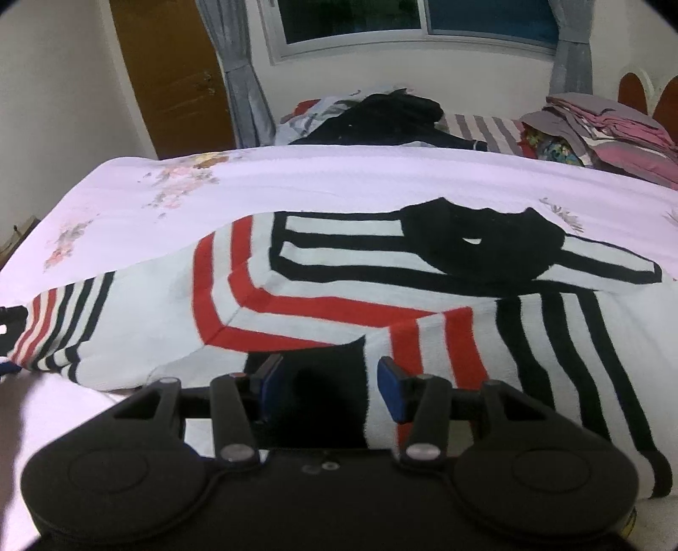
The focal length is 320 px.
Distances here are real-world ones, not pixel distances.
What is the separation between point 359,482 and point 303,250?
9.43 inches

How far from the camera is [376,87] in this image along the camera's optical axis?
1308mm

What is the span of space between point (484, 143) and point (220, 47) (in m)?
1.52

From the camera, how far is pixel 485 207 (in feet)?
0.94

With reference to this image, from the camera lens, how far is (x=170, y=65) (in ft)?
5.04

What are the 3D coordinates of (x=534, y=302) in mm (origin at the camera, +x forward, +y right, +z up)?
(191, 141, -9)

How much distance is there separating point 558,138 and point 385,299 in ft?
3.47

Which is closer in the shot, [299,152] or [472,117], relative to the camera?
[299,152]

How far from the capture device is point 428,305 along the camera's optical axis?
8.51 inches

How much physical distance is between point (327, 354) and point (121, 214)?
1.457ft

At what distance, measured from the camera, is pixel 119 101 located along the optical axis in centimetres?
171.2

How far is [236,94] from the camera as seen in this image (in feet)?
5.04

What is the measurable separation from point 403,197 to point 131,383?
0.31 m

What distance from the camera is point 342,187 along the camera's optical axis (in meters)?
0.35

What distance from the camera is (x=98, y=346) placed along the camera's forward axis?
228mm

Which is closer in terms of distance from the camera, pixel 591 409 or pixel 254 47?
pixel 591 409

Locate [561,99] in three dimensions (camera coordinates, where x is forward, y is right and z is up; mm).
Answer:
(789, 858, 718)

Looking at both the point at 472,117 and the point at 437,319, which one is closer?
the point at 437,319

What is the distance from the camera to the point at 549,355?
164 millimetres

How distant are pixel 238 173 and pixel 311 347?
0.34 meters

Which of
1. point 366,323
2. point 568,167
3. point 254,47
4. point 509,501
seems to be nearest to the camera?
point 509,501

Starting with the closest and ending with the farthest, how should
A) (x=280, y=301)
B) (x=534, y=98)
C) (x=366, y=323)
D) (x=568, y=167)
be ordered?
(x=366, y=323) → (x=280, y=301) → (x=568, y=167) → (x=534, y=98)

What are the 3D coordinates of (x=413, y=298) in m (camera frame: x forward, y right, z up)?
(0.223, 0.057, -0.006)
